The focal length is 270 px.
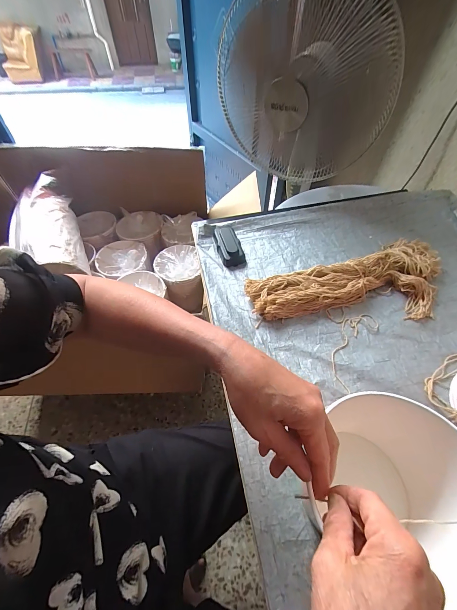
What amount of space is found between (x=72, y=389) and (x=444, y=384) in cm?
83.7

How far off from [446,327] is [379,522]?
430mm

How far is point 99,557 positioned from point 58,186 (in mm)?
915

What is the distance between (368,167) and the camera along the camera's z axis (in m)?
1.04

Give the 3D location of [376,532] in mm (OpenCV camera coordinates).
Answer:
(97, 149, 177)

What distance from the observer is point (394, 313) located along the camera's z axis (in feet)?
1.65

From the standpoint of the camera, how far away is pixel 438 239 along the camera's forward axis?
630mm

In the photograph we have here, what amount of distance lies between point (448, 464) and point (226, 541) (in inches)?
30.44

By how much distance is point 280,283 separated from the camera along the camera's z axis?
51.6 cm

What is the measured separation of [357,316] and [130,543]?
477 millimetres

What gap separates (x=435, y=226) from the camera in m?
0.65

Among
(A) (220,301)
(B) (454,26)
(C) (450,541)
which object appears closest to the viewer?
(C) (450,541)

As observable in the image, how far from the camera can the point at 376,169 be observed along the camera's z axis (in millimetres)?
1038

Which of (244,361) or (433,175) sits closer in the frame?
(244,361)

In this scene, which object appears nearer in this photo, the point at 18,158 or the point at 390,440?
the point at 390,440

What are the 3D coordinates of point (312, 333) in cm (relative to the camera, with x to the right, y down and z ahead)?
(15.1, 5.0, 48.4)

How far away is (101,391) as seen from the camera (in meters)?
0.75

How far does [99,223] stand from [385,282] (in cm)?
90.2

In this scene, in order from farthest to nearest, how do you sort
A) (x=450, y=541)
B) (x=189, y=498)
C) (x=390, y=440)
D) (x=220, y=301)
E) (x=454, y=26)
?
(x=454, y=26) → (x=220, y=301) → (x=189, y=498) → (x=390, y=440) → (x=450, y=541)

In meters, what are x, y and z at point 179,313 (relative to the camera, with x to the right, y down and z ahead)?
(-0.053, 0.010, 0.288)

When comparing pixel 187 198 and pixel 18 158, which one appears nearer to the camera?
pixel 18 158

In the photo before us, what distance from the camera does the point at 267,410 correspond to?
22.5 centimetres

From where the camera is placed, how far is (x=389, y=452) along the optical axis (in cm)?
33.5
